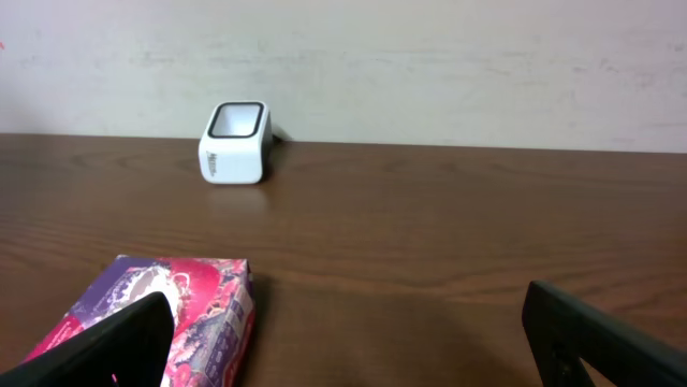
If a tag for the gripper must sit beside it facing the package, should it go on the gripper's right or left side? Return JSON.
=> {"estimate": "left"}
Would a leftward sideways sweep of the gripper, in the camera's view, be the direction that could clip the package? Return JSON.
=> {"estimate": "yes"}
